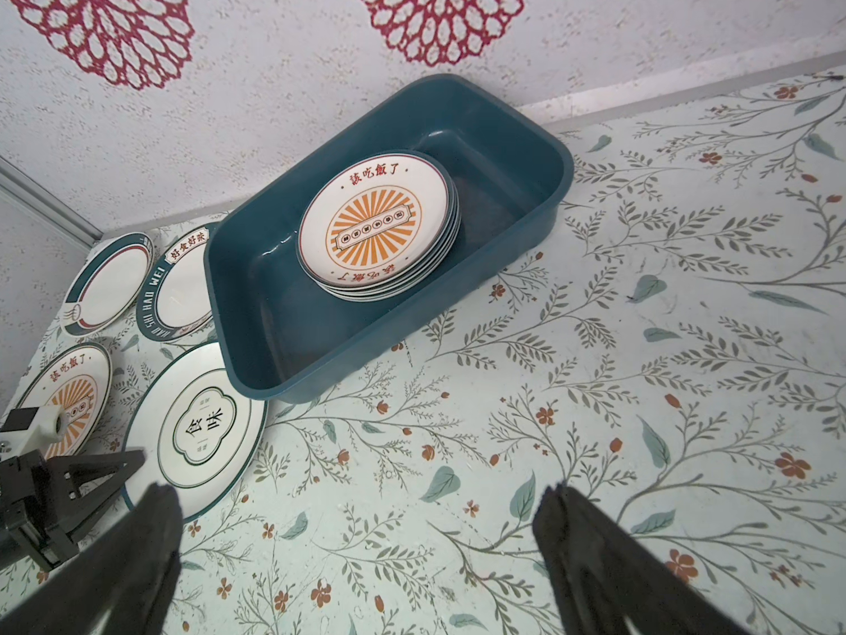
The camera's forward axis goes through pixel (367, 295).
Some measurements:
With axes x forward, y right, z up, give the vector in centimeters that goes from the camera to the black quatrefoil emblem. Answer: (40.9, -17.5, -13.6)
